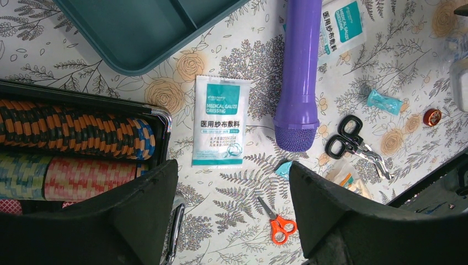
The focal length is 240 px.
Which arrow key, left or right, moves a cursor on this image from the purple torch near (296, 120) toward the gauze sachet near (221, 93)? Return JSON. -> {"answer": "left"}
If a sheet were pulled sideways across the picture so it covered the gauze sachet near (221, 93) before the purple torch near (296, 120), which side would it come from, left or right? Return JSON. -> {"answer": "left"}
